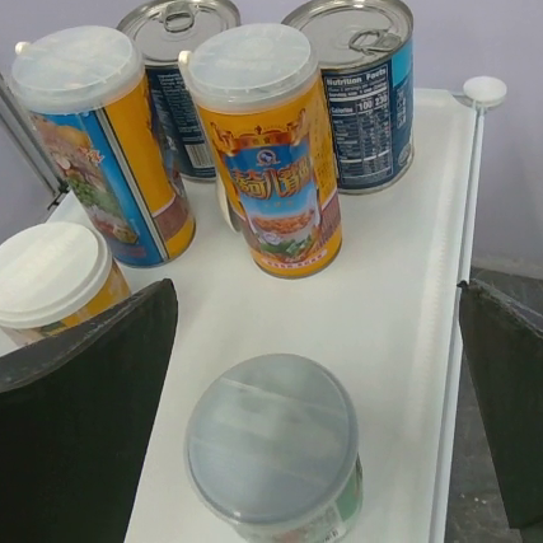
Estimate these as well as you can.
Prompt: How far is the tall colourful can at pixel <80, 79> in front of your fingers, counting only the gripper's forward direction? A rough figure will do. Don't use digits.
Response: thirteen centimetres

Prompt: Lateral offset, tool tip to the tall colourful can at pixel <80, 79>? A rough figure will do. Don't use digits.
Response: left twelve centimetres

